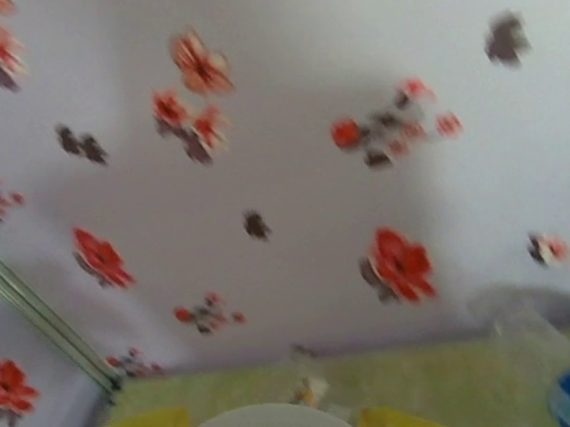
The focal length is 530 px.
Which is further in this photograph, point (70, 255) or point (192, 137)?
point (70, 255)

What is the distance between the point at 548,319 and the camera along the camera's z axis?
61.3 cm

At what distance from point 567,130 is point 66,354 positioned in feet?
2.728

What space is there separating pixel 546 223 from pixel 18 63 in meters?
0.587

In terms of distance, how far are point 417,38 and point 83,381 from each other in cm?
80.6

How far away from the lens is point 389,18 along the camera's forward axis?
0.455 metres

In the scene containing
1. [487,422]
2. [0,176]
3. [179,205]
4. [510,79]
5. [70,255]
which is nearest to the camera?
[510,79]

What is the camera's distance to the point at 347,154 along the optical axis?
1.805 ft

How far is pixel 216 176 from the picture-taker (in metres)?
0.611

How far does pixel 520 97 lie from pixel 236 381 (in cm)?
54.4

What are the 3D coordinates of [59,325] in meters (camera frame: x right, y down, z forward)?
(-0.389, 0.192, 0.893)

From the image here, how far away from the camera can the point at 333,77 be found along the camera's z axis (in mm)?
502

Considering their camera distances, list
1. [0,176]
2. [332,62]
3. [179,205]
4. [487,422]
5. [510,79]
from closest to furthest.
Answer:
1. [510,79]
2. [332,62]
3. [487,422]
4. [179,205]
5. [0,176]

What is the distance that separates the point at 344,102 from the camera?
1.688 feet

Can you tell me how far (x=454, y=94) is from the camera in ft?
1.582

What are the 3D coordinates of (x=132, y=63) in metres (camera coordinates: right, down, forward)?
(-0.158, -0.155, 0.546)

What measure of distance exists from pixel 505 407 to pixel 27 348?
72.6 cm

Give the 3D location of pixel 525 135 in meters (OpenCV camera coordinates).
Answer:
(0.217, -0.070, 0.488)

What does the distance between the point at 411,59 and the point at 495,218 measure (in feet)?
0.630

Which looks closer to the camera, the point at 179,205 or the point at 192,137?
the point at 192,137

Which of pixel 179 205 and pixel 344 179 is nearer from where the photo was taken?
pixel 344 179

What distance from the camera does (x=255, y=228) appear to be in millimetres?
646

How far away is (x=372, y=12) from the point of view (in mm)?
456
